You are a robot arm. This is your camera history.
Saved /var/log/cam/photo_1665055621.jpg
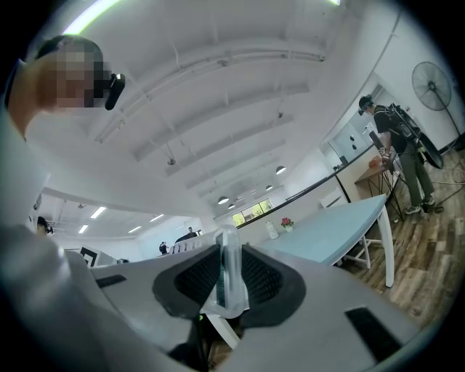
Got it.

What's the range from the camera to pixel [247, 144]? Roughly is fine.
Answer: roughly 13ft
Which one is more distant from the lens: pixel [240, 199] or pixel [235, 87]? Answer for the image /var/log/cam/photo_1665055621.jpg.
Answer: pixel [240, 199]
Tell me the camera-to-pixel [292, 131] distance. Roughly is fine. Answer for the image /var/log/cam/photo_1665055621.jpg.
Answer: roughly 14ft
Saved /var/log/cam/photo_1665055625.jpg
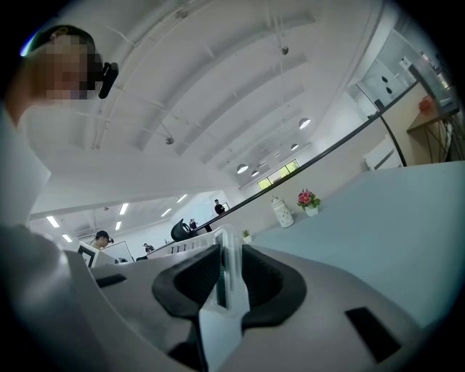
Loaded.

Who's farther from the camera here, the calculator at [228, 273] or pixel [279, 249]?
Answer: pixel [279, 249]
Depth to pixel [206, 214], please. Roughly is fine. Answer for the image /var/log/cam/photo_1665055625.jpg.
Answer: roughly 18ft
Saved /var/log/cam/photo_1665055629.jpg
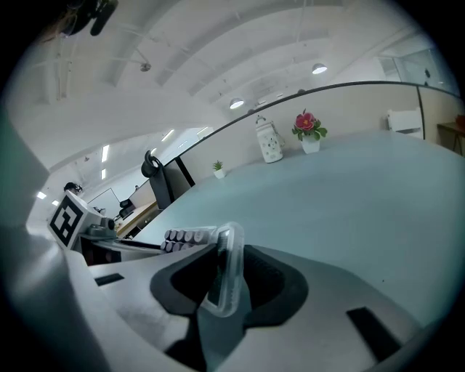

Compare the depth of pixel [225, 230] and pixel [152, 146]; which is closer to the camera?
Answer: pixel [225, 230]
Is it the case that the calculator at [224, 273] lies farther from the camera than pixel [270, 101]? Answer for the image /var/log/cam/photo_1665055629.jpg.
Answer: no
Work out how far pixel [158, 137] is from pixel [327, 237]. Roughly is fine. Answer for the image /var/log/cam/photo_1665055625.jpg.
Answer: roughly 11ft
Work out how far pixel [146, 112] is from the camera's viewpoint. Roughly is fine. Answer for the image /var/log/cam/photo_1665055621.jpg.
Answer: roughly 5ft
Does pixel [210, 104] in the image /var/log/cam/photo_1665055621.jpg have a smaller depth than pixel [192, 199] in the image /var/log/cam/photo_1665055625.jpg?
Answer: yes
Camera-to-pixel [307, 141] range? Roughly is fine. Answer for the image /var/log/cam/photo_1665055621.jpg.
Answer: roughly 12ft
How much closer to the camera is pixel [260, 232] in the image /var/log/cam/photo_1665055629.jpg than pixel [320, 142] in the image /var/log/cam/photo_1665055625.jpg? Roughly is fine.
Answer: 14ft
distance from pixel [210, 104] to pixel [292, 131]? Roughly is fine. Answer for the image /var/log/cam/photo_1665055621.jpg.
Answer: roughly 12ft
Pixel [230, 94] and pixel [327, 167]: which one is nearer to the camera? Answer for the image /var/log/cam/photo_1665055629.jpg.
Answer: pixel [327, 167]
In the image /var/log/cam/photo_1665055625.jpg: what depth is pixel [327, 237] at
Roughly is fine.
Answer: roughly 1ft
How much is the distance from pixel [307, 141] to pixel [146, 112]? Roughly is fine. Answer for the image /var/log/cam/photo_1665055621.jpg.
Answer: roughly 17ft
